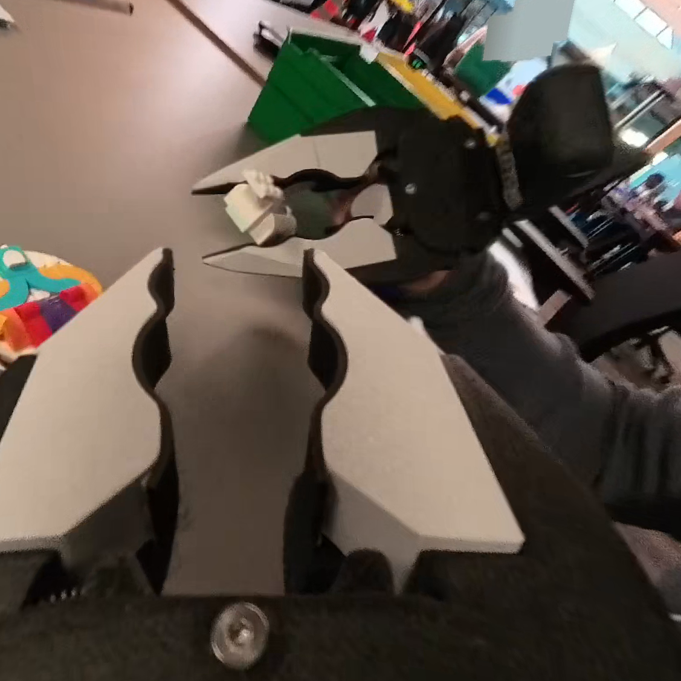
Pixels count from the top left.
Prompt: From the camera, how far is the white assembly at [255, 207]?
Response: 23.4 cm

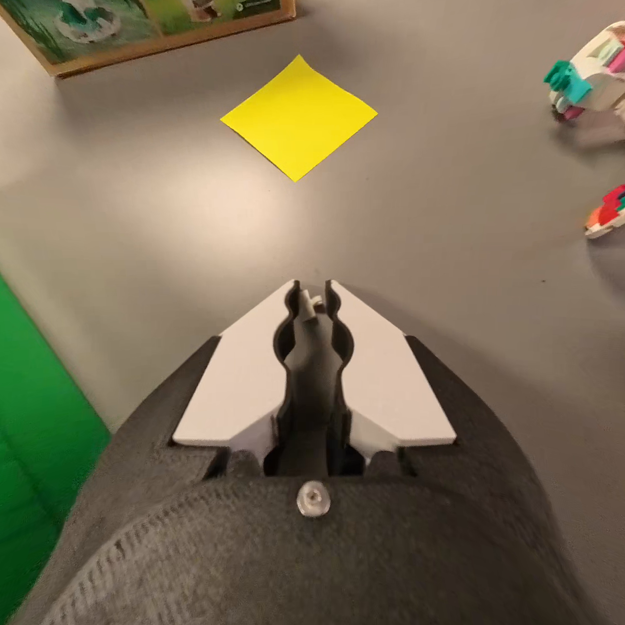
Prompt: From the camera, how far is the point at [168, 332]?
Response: 15.4 cm

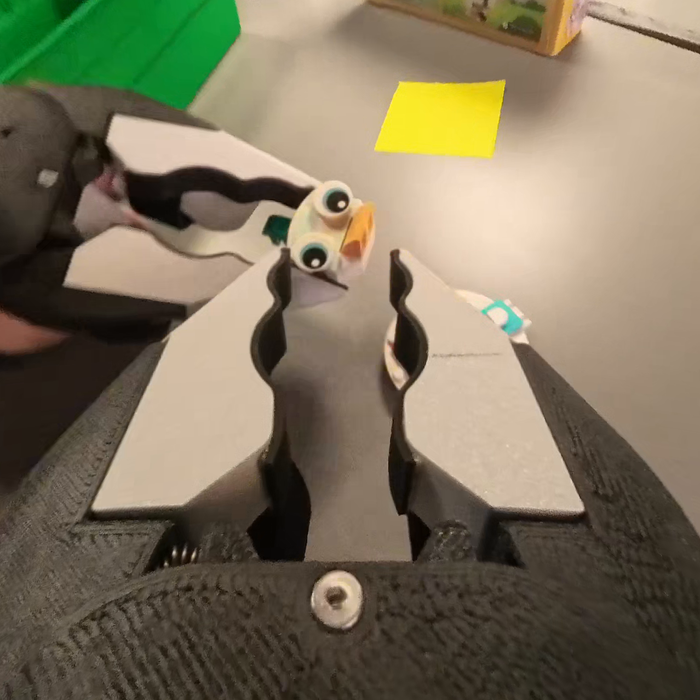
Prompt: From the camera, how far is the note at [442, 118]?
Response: 29.1 cm

